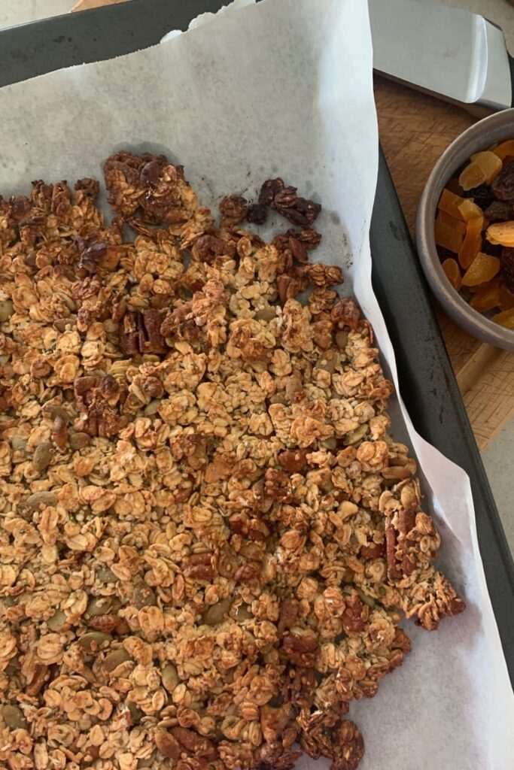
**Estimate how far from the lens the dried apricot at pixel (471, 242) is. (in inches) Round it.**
19 inches

